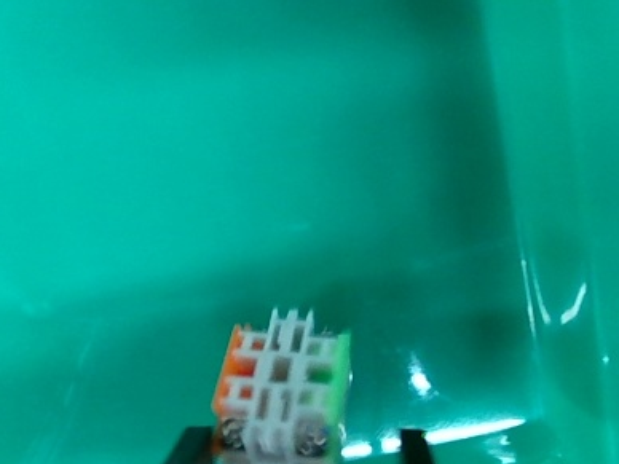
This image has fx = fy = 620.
the tray floor at pixel (147, 80) / the spot at (23, 39) distance: 3 centimetres
the spot at (599, 196) / the whitish-grey switch at pixel (286, 389) distance: 9 centimetres
the spot at (541, 275) / the spot at (484, 249) distance: 2 centimetres
the spot at (319, 217) / the spot at (445, 165) distance: 4 centimetres
the tray floor at pixel (147, 80) behind the spot at (599, 196) (depth): 2 centimetres
